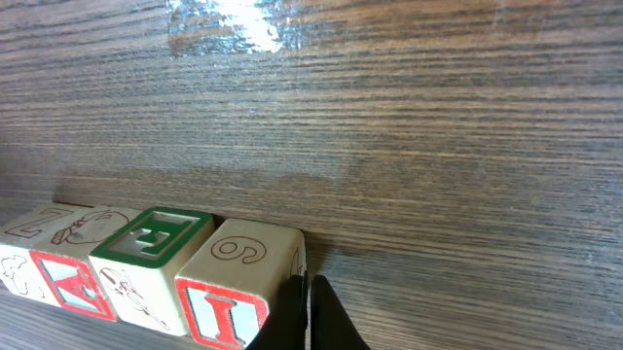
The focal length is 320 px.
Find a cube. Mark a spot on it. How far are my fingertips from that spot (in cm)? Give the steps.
Where the fingertips would meet: pixel (307, 289), depth ≈ 9.5 cm
Cube: pixel (139, 258), depth ≈ 9.3 cm
Forward = object depth − fingertip depth = 9.3 − 9.5 = -0.2 cm
Right of the fingertips ≈ -5.0 cm
Down from the fingertips ≈ -1.0 cm
Total distance = √(forward² + right² + down²) = √((-0.2)² + (-5.0)² + (-1.0)²) = 5.1 cm
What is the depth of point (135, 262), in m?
0.091
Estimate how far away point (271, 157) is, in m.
0.096
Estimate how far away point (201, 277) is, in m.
0.082
